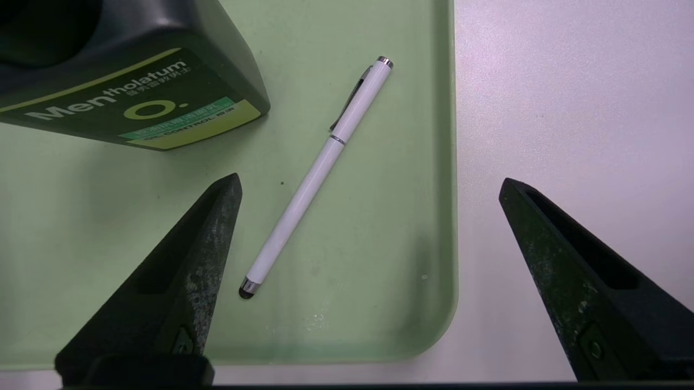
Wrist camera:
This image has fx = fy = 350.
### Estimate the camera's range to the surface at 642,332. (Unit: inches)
Around 2.5 inches.

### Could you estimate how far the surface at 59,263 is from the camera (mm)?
I'd say 182 millimeters.

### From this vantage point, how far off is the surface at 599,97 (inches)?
It's 7.1 inches away.

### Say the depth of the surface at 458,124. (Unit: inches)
That's 7.2 inches.

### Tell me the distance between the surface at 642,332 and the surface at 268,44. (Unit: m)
Around 0.183 meters.

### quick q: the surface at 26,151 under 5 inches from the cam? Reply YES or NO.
NO.

